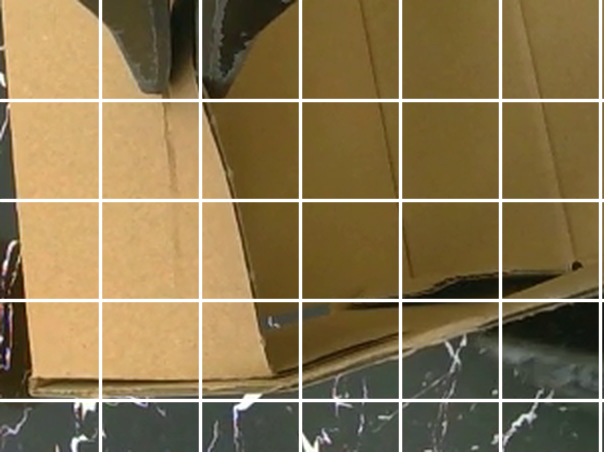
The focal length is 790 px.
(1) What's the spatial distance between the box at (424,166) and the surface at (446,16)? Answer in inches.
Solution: Around 2.2 inches, point to point.
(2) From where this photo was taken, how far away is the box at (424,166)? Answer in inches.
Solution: 12.0 inches, roughly.
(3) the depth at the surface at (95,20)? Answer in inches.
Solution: Depth: 5.6 inches.
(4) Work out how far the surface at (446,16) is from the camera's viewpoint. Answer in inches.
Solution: The surface at (446,16) sits about 11.6 inches away.
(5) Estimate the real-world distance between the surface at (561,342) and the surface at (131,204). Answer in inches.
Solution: That's roughly 2.9 inches.
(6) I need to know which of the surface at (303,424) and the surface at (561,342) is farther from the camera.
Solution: I'd go with the surface at (303,424).
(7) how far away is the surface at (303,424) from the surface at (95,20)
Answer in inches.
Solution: Looks like 9.6 inches.
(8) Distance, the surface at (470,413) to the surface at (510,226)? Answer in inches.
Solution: My estimate is 2.8 inches.
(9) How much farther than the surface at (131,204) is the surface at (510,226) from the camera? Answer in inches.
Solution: Around 5.8 inches deeper.
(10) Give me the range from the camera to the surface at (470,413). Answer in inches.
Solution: Roughly 12.0 inches from the viewpoint.
